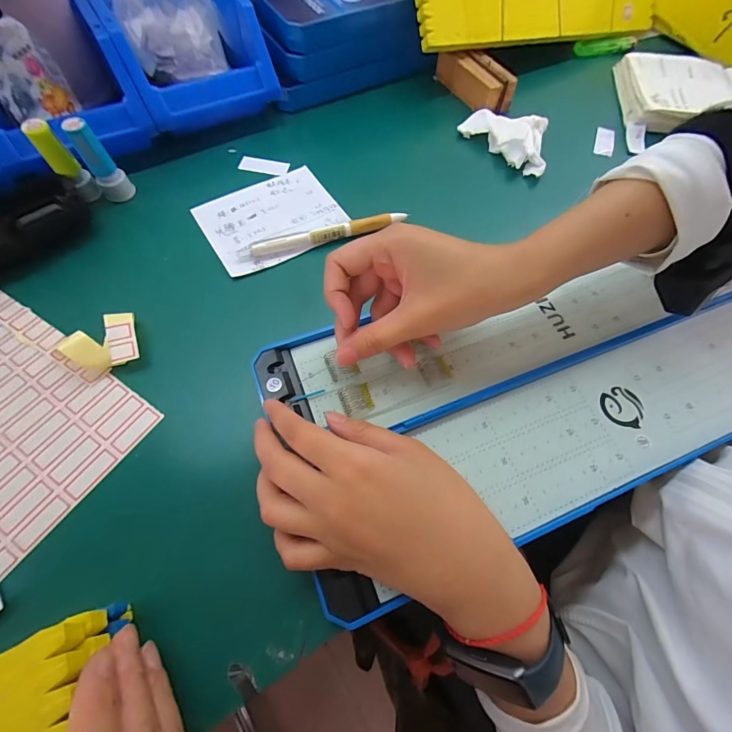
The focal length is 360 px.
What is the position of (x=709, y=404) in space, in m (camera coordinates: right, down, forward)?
(0.240, 0.027, 0.244)

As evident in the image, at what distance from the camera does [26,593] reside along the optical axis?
193mm

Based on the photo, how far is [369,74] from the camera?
15.98 inches

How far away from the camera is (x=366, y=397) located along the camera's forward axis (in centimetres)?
24.3

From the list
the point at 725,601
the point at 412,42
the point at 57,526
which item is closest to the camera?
the point at 725,601

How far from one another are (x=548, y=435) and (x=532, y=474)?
1.19 inches

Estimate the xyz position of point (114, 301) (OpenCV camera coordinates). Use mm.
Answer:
(-197, -50, 288)

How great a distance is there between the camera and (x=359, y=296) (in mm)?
235

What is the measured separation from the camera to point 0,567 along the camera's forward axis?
19.9cm

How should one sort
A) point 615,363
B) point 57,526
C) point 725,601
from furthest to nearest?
point 615,363 > point 57,526 > point 725,601

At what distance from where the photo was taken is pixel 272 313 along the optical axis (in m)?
0.290

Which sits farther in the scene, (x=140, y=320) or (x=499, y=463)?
(x=140, y=320)

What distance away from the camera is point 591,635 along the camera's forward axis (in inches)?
9.79

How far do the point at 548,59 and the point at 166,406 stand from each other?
57.7 centimetres

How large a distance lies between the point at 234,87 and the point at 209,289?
0.687 feet

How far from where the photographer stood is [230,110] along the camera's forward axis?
355 mm

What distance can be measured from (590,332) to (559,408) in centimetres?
7.4

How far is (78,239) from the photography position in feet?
1.013

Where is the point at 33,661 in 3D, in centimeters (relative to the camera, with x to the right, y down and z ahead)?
(-13.4, 11.9, 14.4)

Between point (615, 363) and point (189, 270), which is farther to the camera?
point (189, 270)

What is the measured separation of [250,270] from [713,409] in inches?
14.02

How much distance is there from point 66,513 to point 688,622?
0.348 meters

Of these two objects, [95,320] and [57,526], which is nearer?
[57,526]
